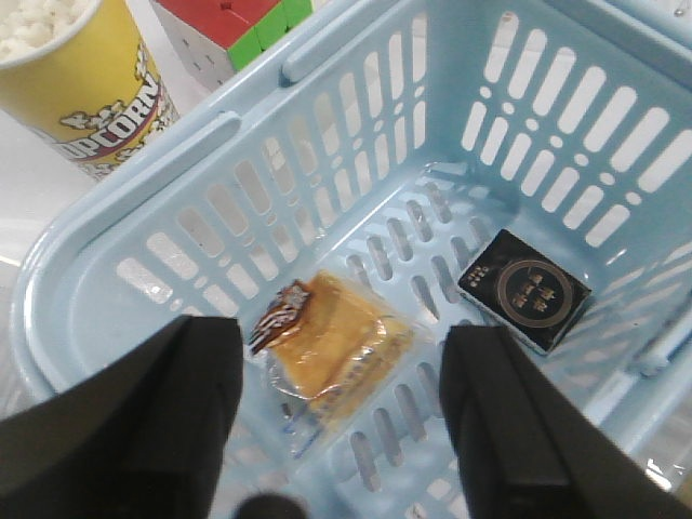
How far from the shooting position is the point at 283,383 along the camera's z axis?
37.6 cm

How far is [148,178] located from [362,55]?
0.131m

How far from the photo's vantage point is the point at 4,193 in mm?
466

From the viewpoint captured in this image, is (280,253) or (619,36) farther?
(280,253)

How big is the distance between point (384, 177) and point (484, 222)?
8.5 centimetres

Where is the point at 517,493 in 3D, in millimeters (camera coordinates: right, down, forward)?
(23, 35, 72)

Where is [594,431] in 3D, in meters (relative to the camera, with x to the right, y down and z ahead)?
(0.037, 0.030, 0.081)

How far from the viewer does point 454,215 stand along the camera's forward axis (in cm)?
41.5

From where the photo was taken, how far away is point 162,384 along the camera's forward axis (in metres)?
0.092

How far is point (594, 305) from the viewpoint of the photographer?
1.182 ft

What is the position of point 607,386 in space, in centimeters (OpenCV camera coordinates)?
(10.0, 5.8, 20.5)

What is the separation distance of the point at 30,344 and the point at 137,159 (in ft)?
0.290

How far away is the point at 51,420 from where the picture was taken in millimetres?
74

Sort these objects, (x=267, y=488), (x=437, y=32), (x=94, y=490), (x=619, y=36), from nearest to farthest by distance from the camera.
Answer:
(x=94, y=490) < (x=619, y=36) < (x=267, y=488) < (x=437, y=32)

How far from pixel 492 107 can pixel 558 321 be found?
0.148 m

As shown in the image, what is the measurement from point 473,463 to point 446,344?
0.029 metres

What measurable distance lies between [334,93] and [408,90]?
73 mm

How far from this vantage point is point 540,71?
307mm

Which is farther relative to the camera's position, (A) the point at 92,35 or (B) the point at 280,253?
(B) the point at 280,253

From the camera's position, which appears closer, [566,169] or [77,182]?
[566,169]

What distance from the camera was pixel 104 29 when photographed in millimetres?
308

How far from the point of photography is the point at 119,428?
3.04 inches

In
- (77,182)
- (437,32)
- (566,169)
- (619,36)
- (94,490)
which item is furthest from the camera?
(77,182)
